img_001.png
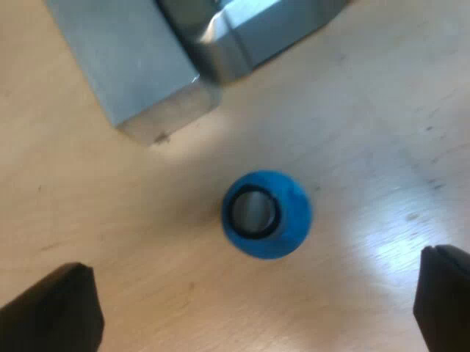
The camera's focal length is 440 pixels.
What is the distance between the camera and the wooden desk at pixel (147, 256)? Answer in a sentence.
Its depth is about 26.2 cm.
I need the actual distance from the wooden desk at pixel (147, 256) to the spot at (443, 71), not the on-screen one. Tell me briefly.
approx 20.0 cm
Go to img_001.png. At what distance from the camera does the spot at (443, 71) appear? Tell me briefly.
About 25.4 cm from the camera.
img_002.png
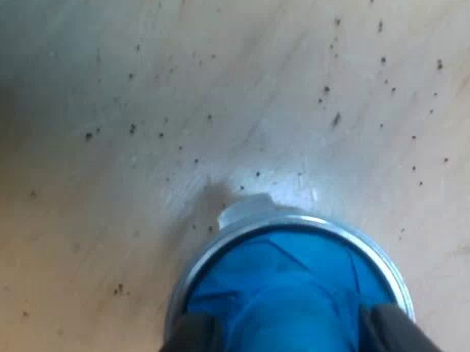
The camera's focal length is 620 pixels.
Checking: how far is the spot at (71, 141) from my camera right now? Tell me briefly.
17.4 cm from the camera.
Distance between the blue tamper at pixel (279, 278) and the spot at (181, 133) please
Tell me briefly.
Just about 7.2 cm.
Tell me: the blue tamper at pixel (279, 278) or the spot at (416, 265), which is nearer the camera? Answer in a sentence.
Pretty sure it's the blue tamper at pixel (279, 278).
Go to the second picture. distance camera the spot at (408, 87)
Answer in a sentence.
It's 18.7 cm away.
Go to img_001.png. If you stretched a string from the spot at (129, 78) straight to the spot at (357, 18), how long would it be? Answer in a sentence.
It comes to 13.8 cm.
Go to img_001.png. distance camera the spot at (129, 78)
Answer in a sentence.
That's 21.7 cm.
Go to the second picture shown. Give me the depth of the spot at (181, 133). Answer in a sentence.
It's 17.8 cm away.
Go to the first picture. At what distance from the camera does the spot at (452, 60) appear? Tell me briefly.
About 25.4 cm.
